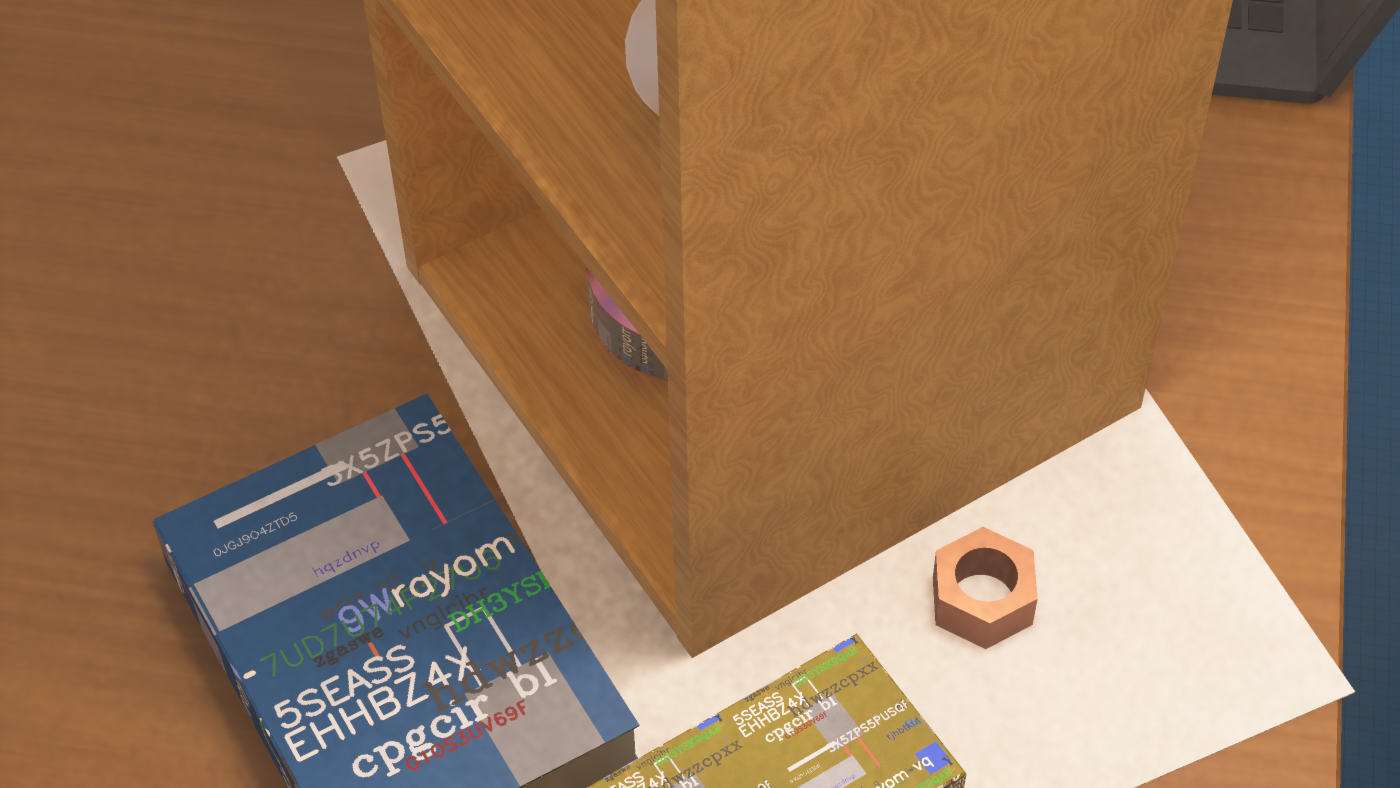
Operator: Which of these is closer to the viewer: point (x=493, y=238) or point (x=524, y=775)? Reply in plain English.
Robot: Point (x=524, y=775), I think.
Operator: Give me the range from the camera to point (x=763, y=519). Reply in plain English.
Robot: I'd say 960 mm.
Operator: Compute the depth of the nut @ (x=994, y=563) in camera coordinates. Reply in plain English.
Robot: Estimated at 1022 mm.
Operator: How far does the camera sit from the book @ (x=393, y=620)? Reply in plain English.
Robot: Maybe 984 mm.
